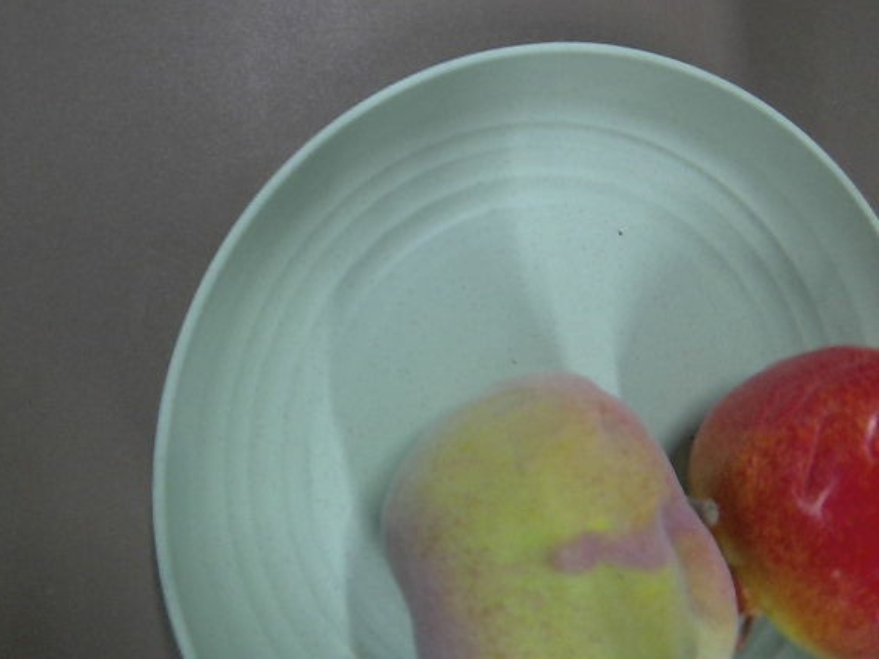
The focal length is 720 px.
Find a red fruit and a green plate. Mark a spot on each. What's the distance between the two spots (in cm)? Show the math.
Red fruit: at (787, 449), depth ≈ 17.2 cm
Green plate: at (600, 214), depth ≈ 22.3 cm
Gap across the image ≈ 6.8 cm
Depth gap = 22.3 - 17.2 = 5.1 cm
Distance = √(gap across the image² + depth gap²) = √(6.8² + 5.1²) = 8.5 cm
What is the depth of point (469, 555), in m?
0.155
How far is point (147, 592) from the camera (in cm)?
19.7
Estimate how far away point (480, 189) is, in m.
0.213
